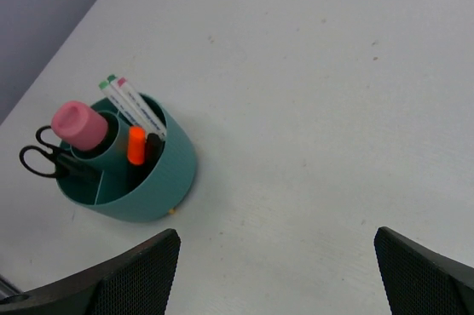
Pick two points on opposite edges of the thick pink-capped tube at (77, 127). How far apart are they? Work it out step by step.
Physical span ~ 4.2 cm
Edges: (66, 142), (92, 109)
Apparent span = sqrt((92 - 66)**2 + (142 - 109)**2) = 42 px
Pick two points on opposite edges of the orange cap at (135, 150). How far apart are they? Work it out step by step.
Physical span ~ 3.9 cm
Edges: (135, 164), (137, 127)
Apparent span = sqrt((137 - 135)**2 + (164 - 127)**2) = 37 px
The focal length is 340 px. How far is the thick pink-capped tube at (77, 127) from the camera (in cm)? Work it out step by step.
Distance = focal length * physical span / apparent span = 340 * 4.2 / 42 = 34.0 cm
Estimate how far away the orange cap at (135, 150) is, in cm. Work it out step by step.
Distance = focal length * physical span / apparent span = 340 * 3.9 / 37 = 35.8 cm
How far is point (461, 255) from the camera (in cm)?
34.4
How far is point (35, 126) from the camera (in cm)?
56.3
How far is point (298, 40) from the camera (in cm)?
49.9
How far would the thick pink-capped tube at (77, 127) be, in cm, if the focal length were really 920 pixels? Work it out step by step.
Distance = focal length * physical span / apparent span = 920 * 4.2 / 42 = 92.0 cm
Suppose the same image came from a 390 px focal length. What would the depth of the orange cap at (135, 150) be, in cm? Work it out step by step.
Distance = focal length * physical span / apparent span = 390 * 3.9 / 37 = 41.1 cm
